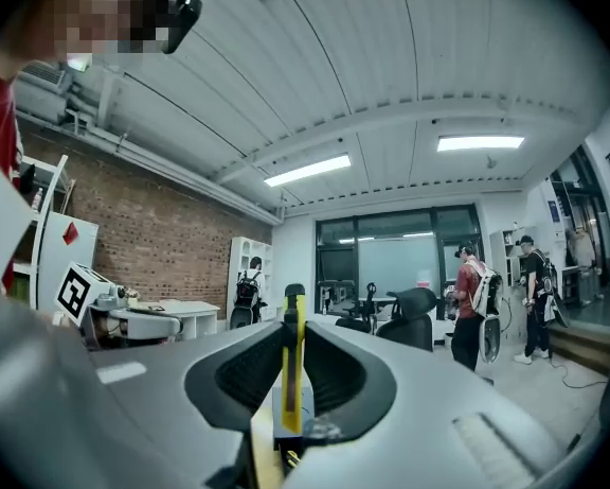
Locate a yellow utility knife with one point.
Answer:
(290, 367)

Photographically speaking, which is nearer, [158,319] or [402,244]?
[158,319]

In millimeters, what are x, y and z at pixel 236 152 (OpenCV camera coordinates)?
(-952, -1308, 1943)

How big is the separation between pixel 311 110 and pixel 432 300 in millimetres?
1940

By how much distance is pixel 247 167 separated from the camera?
2030mm

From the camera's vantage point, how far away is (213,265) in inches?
99.06

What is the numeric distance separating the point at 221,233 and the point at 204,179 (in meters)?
1.044

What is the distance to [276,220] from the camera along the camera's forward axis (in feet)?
11.803

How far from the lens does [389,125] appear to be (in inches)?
58.55

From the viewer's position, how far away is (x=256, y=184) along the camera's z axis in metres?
2.804

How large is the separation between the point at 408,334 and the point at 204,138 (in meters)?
2.774

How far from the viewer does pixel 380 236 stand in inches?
127.94

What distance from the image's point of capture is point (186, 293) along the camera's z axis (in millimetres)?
2031

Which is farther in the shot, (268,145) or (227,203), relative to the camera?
(227,203)

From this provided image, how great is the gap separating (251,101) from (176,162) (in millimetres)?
1716

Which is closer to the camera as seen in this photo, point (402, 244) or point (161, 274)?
point (161, 274)

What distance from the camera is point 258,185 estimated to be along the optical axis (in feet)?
9.269

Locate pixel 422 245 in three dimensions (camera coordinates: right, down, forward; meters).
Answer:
(2.359, 0.024, 2.840)
